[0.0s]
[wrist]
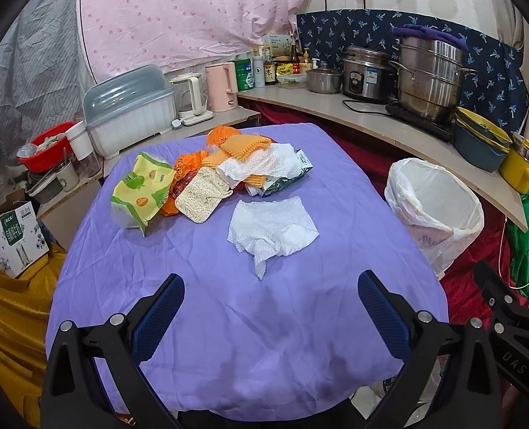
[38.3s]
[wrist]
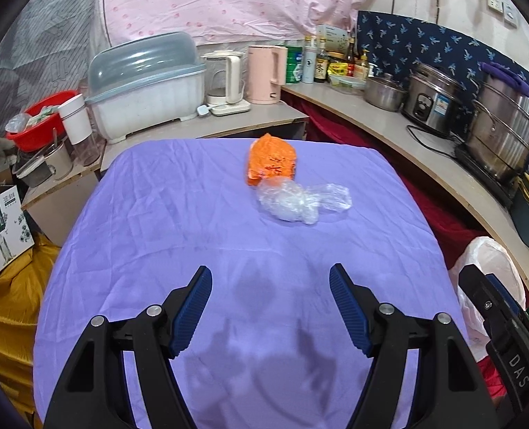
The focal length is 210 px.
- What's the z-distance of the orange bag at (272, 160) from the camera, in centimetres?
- 37.3 cm
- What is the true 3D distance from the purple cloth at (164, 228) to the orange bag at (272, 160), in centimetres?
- 21.5 cm
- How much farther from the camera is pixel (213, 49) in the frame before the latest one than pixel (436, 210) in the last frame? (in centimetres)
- 38.1 cm
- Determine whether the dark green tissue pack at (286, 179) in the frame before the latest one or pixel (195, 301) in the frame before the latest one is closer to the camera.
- pixel (195, 301) in the frame before the latest one
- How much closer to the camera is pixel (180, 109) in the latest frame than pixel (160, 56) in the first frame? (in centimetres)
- 12.7 cm
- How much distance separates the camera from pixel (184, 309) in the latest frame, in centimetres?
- 7.8 cm
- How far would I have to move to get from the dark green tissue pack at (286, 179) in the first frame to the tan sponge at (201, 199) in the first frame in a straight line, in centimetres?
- 15.7 cm
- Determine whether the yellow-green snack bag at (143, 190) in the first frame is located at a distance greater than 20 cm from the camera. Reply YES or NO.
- YES
